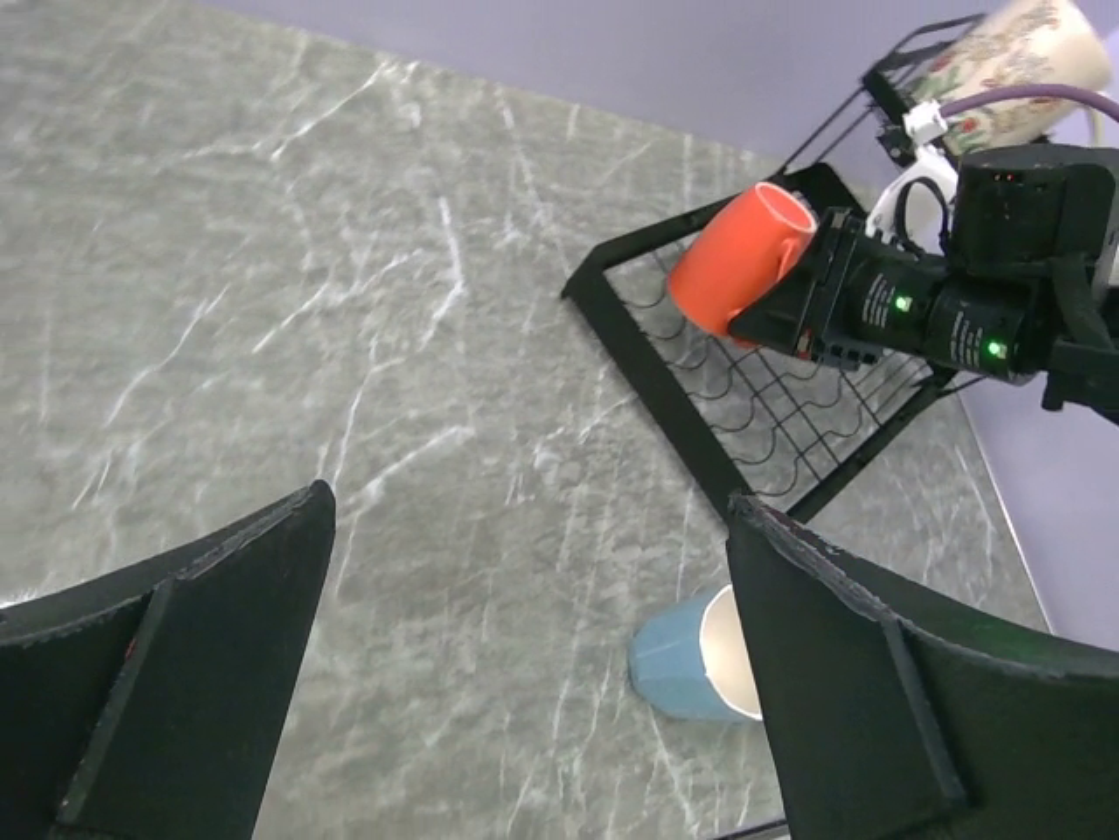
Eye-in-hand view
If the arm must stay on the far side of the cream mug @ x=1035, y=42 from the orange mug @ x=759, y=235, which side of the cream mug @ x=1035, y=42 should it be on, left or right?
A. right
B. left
A
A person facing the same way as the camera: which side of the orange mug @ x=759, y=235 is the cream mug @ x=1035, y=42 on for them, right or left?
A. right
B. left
A
